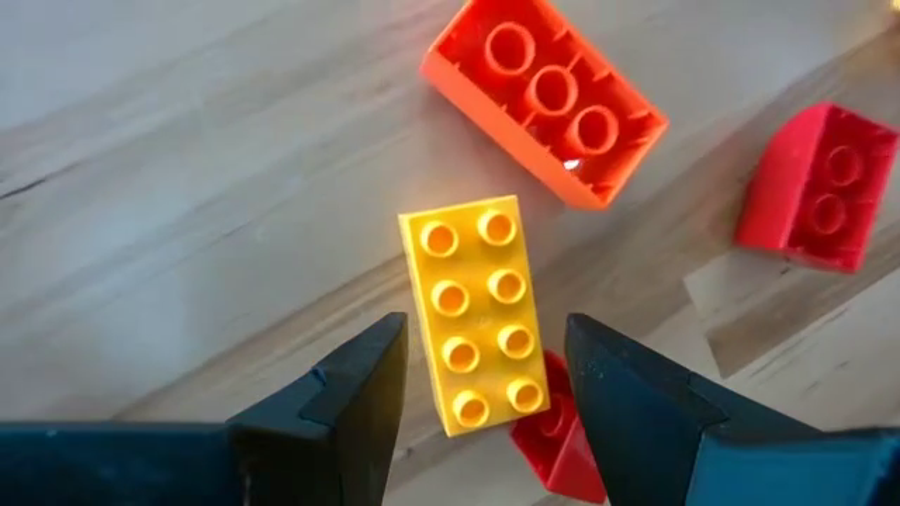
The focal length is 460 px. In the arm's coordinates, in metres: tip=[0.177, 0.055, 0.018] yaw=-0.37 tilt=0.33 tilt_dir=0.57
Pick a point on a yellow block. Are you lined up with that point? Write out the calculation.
Yellow block: pixel (476, 315)
Where the gripper would land: (480, 323)
Offset right in the image ~ -0.001 m
Offset up in the image ~ 0.003 m
Image right, in the arm's axes = (cos(yaw), sin(yaw)) = (cos(-0.37), sin(-0.37)) = (0.932, -0.362)
Image up, in the arm's axes = (-sin(yaw), cos(yaw)) = (0.362, 0.932)
Move = offset right * image right + offset up * image up = -0.001 * (0.932, -0.362) + 0.003 * (0.362, 0.932) = (0.000, 0.003) m
New position = tip + move = (0.177, 0.055) + (0.000, 0.003) = (0.177, 0.058) m
Length of the move = sqrt(0.000**2 + 0.003**2) = 0.003 m
Lined up (within 0.02 m)? 0.003 < 0.02, so yes
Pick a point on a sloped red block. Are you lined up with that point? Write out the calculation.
Sloped red block: pixel (817, 186)
Where the gripper would land: (480, 323)
Offset right in the image ~ 0.115 m
Offset up in the image ~ 0.039 m
Image right, in the arm's axes = (cos(yaw), sin(yaw)) = (cos(-0.37), sin(-0.37)) = (0.932, -0.362)
Image up, in the arm's axes = (-sin(yaw), cos(yaw)) = (0.362, 0.932)
Move = offset right * image right + offset up * image up = 0.115 * (0.932, -0.362) + 0.039 * (0.362, 0.932) = (0.121, -0.005) m
New position = tip + move = (0.177, 0.055) + (0.121, -0.005) = (0.298, 0.050) m
Length of the move = sqrt(0.121**2 + (-0.005)**2) = 0.121 m
Lined up (within 0.02 m)? 0.121 >= 0.02, so no
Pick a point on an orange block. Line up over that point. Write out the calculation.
Orange block: pixel (546, 93)
Where the gripper would land: (480, 323)
Offset right in the image ~ 0.019 m
Offset up in the image ~ 0.063 m
Image right, in the arm's axes = (cos(yaw), sin(yaw)) = (cos(-0.37), sin(-0.37)) = (0.932, -0.362)
Image up, in the arm's axes = (-sin(yaw), cos(yaw)) = (0.362, 0.932)
Move = offset right * image right + offset up * image up = 0.019 * (0.932, -0.362) + 0.063 * (0.362, 0.932) = (0.041, 0.052) m
New position = tip + move = (0.177, 0.055) + (0.041, 0.052) = (0.218, 0.107) m
Length of the move = sqrt(0.041**2 + 0.052**2) = 0.066 m
Lined up before the move (within 0.02 m)? 0.066 >= 0.02, so no
